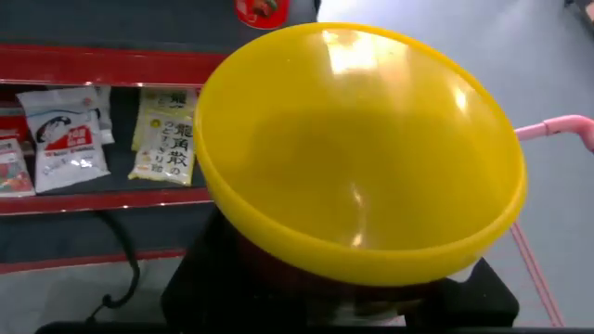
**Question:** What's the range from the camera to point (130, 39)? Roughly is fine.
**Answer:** The camera is 313 mm from point (130, 39).

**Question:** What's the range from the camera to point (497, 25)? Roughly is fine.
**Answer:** The camera is 2009 mm from point (497, 25).

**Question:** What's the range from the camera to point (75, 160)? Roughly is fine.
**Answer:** The camera is 647 mm from point (75, 160).

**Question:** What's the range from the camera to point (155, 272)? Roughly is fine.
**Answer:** The camera is 1046 mm from point (155, 272).

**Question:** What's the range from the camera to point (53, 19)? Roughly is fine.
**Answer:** The camera is 309 mm from point (53, 19).

